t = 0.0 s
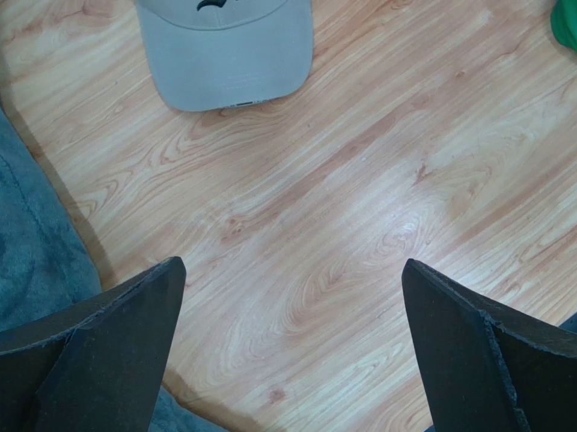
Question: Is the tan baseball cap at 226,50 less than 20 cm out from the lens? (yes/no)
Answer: no

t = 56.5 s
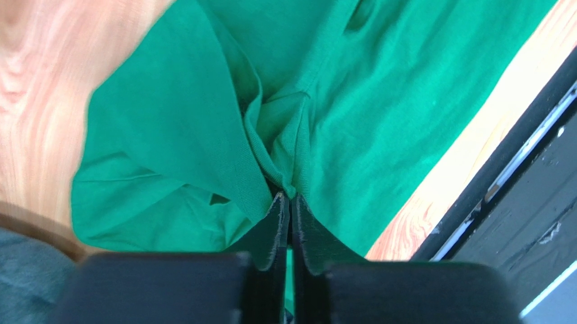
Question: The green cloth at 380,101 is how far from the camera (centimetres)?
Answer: 22.1

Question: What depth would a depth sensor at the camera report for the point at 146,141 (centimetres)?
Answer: 21.6

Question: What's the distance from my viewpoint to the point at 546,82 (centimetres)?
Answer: 22.8

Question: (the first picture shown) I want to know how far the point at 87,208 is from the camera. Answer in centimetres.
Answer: 39.7

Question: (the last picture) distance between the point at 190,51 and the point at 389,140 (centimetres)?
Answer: 16.1

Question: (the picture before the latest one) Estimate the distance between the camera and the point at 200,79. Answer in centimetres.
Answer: 36.5

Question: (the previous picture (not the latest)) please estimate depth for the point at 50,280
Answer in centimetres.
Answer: 31.9

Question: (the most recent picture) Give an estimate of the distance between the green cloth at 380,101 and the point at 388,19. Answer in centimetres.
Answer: 5.6

